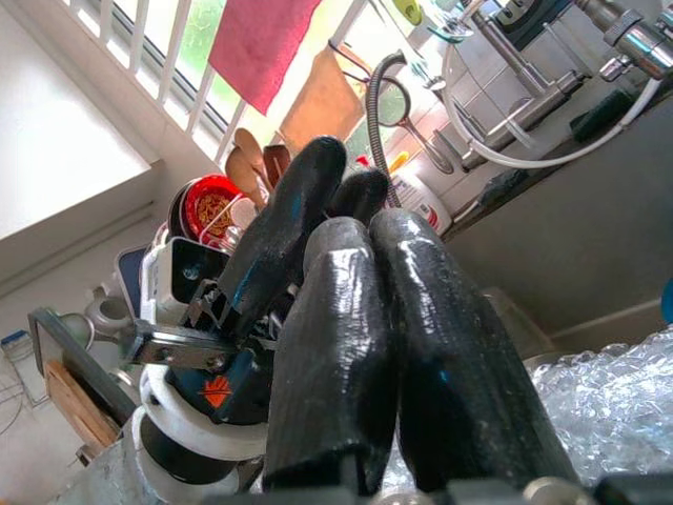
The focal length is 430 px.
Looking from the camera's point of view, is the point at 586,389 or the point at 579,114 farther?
the point at 579,114

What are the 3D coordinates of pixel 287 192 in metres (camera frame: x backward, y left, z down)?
(-0.149, 0.017, -0.019)

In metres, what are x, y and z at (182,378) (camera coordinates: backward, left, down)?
(-0.162, 0.059, 0.051)

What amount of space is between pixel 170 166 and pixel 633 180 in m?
0.960

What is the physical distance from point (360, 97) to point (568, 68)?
0.327 m

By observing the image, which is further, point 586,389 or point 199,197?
point 199,197

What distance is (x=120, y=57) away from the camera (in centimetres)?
95.9

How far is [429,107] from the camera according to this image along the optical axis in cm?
66.5

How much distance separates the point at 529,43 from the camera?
0.509 meters

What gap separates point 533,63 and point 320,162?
474mm

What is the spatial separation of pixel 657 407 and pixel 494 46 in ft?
1.619

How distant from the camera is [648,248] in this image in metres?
0.495

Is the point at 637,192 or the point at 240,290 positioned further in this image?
the point at 637,192

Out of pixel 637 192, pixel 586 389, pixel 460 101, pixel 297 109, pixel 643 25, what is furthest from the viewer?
pixel 297 109

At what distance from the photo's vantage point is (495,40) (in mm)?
501

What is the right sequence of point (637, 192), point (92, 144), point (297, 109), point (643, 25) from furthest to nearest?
point (92, 144) → point (297, 109) → point (637, 192) → point (643, 25)

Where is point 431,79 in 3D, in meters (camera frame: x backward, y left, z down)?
(-0.559, -0.129, -0.223)

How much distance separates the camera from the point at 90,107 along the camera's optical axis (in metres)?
1.039

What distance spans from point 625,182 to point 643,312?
17.5 cm

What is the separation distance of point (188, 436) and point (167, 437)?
2.1cm

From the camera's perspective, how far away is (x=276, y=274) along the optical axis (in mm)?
153

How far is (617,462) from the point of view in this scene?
0.380 ft

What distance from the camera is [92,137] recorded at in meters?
1.012
